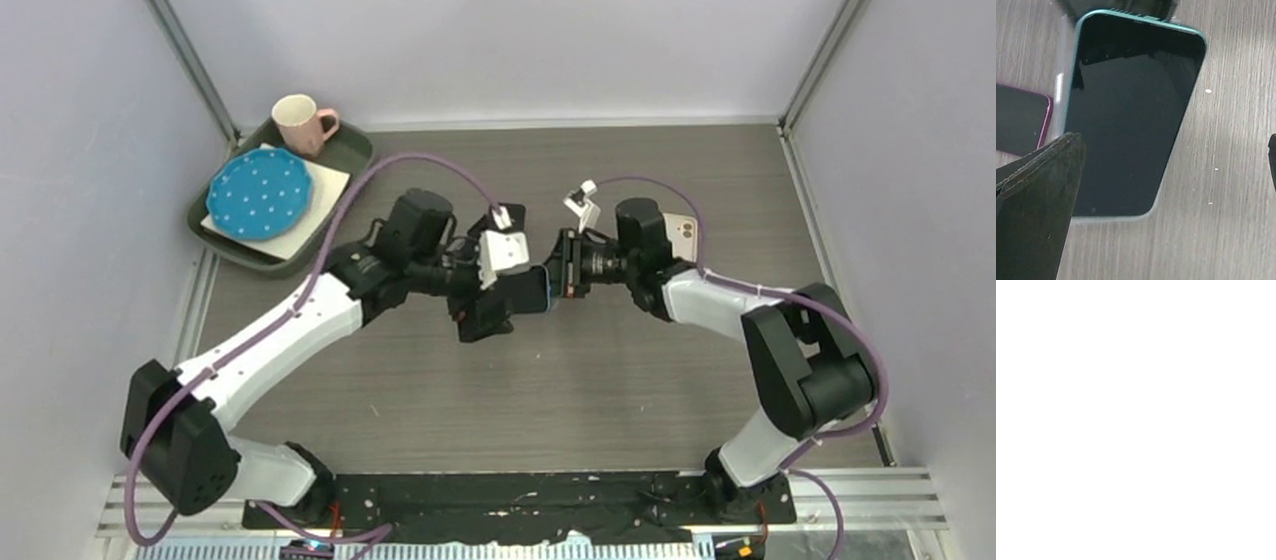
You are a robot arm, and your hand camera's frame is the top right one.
open gripper how much for the teal-edged phone at pixel (1130, 121)? -> 6.7 cm
Estimate depth: the teal-edged phone at pixel (1130, 121). -> 18.9 cm
